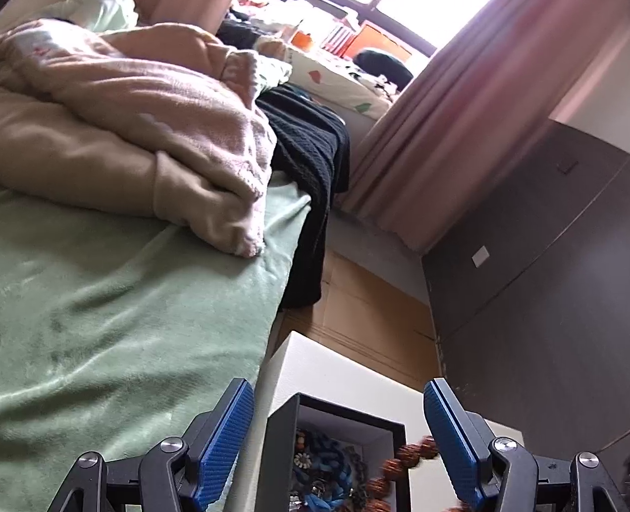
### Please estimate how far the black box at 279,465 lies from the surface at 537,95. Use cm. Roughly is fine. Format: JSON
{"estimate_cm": 173}

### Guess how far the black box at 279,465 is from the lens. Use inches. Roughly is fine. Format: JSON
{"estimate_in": 7}

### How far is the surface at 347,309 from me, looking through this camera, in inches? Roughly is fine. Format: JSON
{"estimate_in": 44}

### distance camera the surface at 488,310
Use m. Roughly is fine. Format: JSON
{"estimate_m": 1.06}

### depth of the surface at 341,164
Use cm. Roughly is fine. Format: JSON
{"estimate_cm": 111}

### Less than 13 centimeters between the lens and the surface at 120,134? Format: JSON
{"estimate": false}

